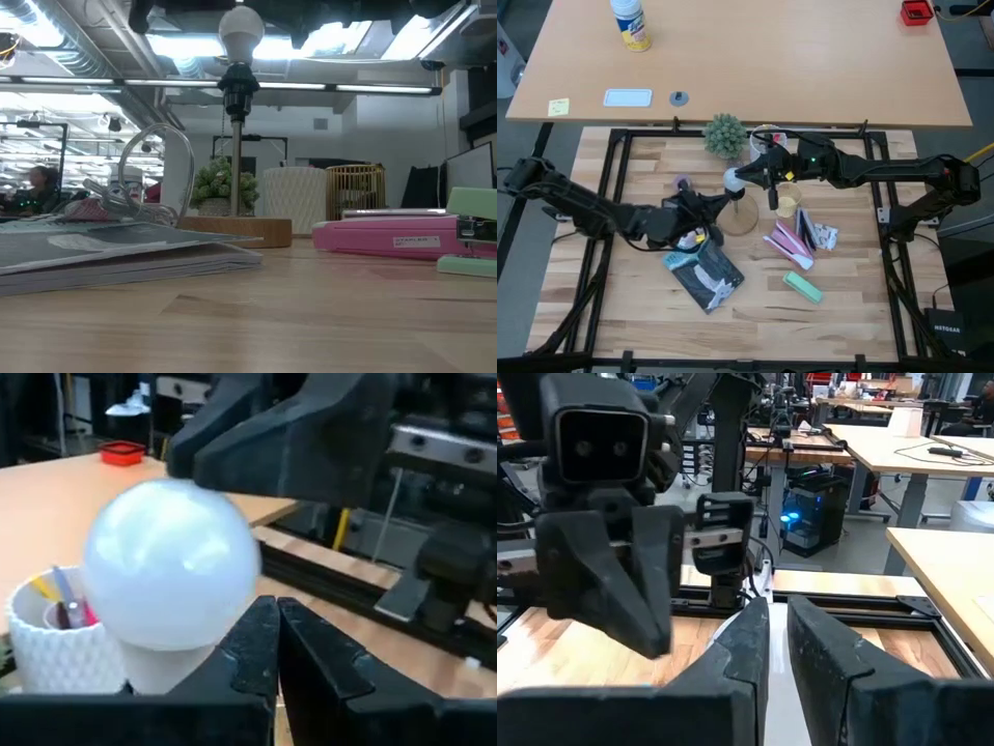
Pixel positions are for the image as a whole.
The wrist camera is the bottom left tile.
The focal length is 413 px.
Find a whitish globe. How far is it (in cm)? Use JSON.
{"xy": [171, 564], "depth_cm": 11.9}
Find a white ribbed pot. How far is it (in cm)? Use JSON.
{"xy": [60, 633], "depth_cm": 34.9}
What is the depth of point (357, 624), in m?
0.613
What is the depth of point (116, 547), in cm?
12.1
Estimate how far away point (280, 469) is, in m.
0.146
